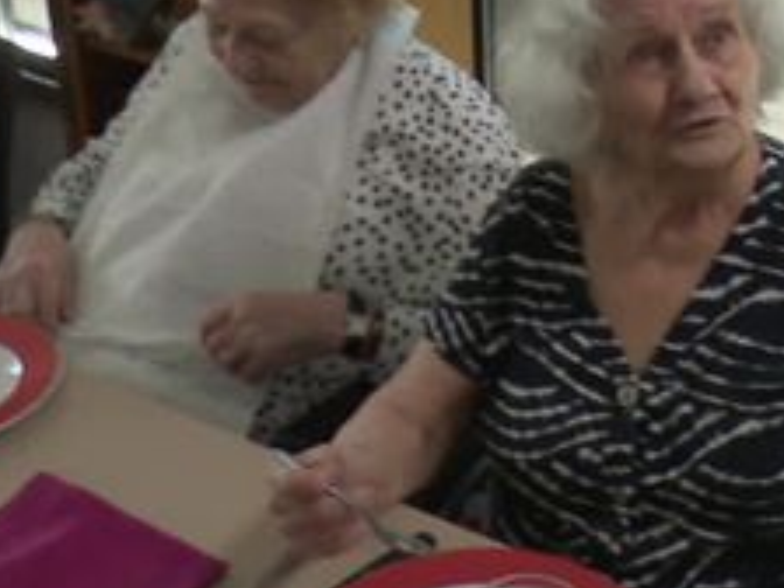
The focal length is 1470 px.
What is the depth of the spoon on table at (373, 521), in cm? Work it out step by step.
Edges: (272, 458), (432, 552)
Actual span ≈ 15.6 cm
Span in the image = sqrt((432 - 272)^2 + (552 - 458)^2) = 186 px
Distance = focal length * actual span / span in the image = 1470 * 15.6 / 186 = 123.3 cm
